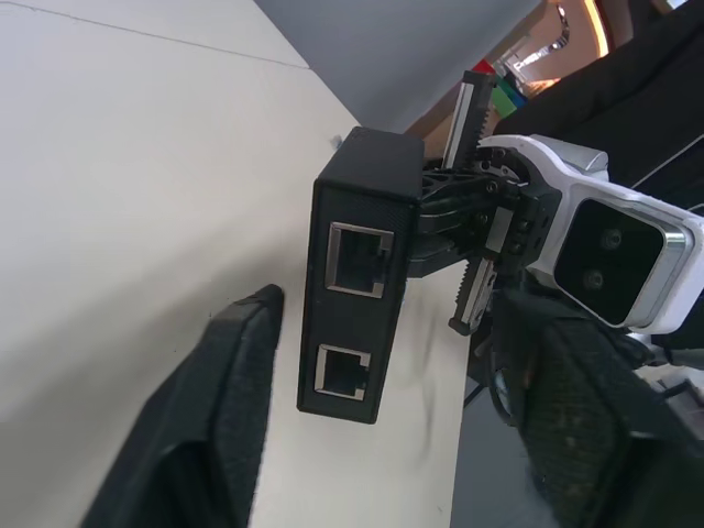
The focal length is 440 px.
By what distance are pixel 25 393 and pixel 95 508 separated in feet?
0.374

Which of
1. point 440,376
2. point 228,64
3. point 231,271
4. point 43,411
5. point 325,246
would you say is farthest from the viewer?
point 228,64

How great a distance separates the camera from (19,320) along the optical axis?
15.1 cm

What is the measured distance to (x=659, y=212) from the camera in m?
0.145

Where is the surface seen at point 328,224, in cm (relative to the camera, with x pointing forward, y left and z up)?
(9.4, 0.5, 0.9)

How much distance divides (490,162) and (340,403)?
130mm

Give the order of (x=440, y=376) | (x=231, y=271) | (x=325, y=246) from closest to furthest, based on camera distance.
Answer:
(x=325, y=246) < (x=231, y=271) < (x=440, y=376)

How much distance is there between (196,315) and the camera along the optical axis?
0.691 ft

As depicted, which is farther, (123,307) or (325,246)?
(123,307)

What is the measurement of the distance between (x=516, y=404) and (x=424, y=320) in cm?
29.4

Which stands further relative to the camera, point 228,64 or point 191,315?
point 228,64

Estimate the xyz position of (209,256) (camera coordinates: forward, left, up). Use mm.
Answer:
(242, 80, 5)

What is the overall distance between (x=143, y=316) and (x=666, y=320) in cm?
20.3

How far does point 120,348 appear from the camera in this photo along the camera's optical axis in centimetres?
17.2

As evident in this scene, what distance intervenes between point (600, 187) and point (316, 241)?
0.397 feet

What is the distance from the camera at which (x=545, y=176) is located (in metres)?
0.178

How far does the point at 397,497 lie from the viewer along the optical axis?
231mm

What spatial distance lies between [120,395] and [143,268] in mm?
66

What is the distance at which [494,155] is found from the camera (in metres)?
0.190

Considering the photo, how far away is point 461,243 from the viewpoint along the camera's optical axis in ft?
0.558

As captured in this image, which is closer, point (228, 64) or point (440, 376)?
point (440, 376)

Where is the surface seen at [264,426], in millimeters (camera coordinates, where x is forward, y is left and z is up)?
(87, 18, -32)

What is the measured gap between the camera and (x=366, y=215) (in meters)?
0.092
